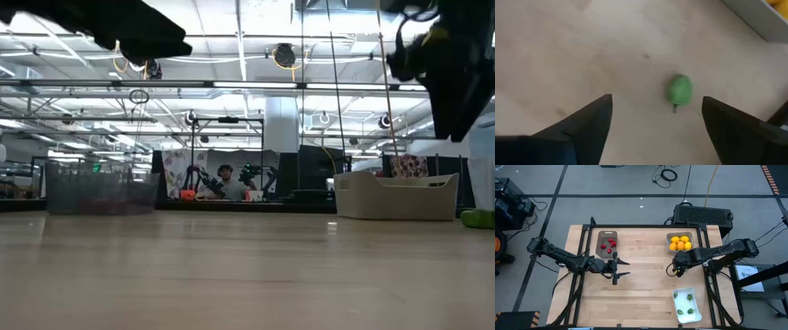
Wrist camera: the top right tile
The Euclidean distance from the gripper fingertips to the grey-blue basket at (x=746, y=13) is 16.7 centimeters.
